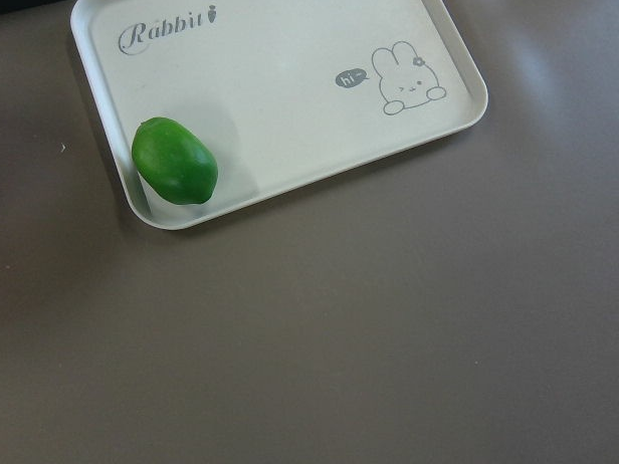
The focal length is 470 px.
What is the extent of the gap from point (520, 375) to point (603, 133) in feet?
0.739

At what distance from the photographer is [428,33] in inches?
16.24

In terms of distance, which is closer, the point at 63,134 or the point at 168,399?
the point at 168,399

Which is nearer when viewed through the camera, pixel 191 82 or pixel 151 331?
pixel 151 331

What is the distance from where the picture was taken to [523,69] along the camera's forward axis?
1.359 ft

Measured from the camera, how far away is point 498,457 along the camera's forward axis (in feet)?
1.096

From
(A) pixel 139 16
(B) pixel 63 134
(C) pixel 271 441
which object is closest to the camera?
(C) pixel 271 441

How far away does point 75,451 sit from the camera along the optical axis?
0.312 metres

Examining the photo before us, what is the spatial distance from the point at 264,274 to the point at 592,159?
0.296 m

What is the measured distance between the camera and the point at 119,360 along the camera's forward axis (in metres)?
0.328

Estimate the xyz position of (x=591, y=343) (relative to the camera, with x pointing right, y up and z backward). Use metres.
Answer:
(0.219, -0.087, -0.360)

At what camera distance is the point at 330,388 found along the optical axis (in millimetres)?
336

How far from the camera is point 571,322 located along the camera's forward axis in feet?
1.189

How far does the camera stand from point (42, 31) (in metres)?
0.384

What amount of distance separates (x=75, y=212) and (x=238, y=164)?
0.414 ft

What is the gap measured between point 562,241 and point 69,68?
422mm

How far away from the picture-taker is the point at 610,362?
358mm

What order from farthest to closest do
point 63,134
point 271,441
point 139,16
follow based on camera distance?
point 139,16, point 63,134, point 271,441

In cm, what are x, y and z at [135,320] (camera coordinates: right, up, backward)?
(-12.5, -6.4, -33.6)

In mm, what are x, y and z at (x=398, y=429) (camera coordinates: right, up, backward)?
(64, -141, -333)

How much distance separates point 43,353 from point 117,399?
0.061m

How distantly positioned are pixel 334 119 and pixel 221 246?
139mm

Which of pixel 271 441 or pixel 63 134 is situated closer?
pixel 271 441
